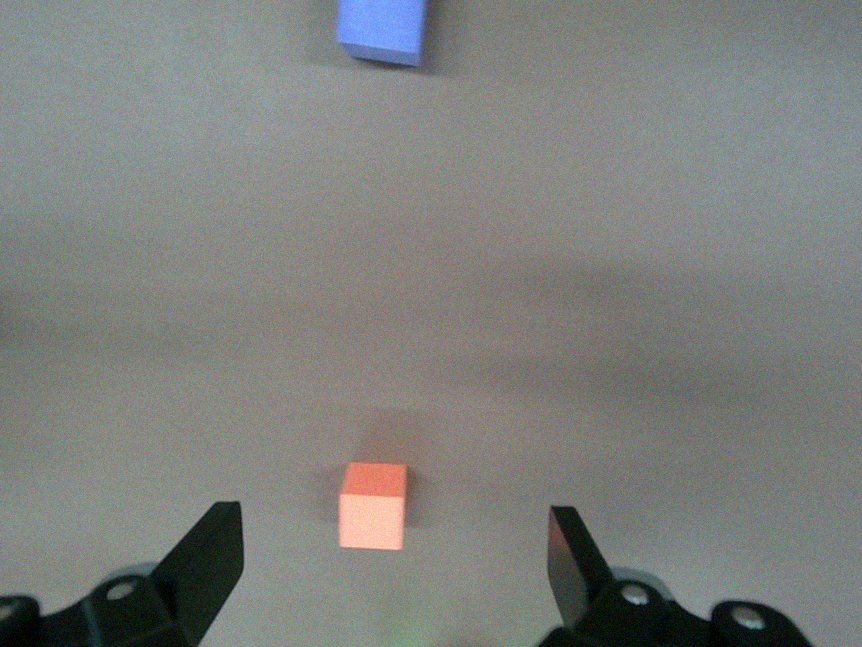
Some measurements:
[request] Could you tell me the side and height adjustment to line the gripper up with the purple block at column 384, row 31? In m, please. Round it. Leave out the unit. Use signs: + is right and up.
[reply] -0.02, 0.25
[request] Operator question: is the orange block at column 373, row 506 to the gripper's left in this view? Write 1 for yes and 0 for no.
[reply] 1
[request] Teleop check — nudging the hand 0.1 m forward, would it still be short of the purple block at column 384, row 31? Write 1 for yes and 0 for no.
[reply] 1
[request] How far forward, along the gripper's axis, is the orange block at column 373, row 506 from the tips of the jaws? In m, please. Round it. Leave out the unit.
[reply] 0.33
